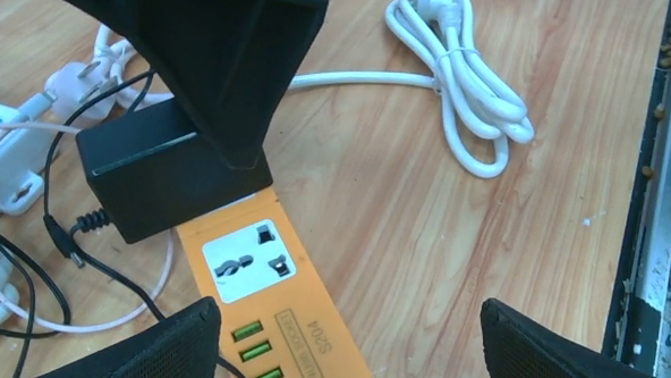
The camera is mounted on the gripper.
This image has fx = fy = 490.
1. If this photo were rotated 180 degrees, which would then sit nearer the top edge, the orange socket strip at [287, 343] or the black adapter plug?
The orange socket strip.
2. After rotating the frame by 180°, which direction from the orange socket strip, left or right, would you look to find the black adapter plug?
Right.
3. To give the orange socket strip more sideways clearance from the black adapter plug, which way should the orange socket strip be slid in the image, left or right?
Right.
